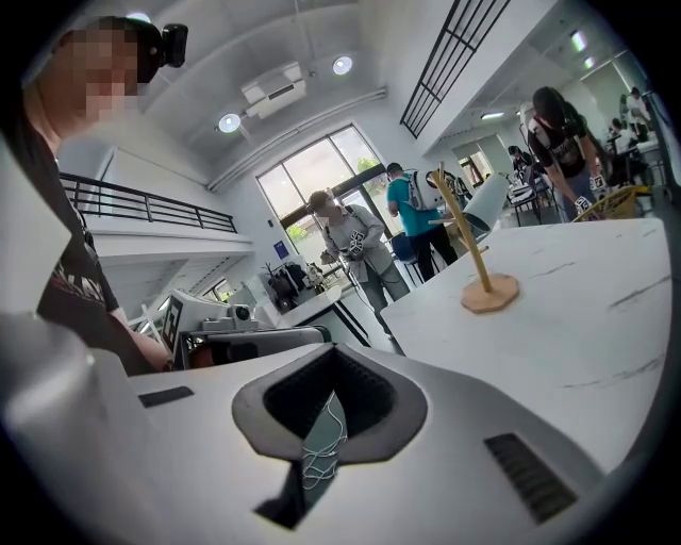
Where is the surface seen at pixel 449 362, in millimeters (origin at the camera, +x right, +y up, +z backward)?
(222, -186, -258)

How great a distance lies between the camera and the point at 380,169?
4076 mm

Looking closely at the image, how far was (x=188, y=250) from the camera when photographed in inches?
85.57

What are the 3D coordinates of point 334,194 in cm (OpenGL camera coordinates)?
(-10.3, 206.9, -421.6)

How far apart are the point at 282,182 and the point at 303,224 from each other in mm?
1408

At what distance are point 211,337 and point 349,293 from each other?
4015mm

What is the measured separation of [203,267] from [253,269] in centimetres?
134.2

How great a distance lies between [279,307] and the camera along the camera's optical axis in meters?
3.69

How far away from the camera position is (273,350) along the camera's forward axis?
12.6cm

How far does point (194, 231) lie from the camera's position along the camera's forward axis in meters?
2.42

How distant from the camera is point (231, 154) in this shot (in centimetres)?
350.5

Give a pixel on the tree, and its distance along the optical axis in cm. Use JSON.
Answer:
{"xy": [477, 256], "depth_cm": 32.4}

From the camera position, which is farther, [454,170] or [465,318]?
[454,170]

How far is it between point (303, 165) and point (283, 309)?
396.5 cm

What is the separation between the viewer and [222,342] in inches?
4.78

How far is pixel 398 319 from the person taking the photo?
1.664 ft

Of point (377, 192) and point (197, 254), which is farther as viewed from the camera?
point (377, 192)
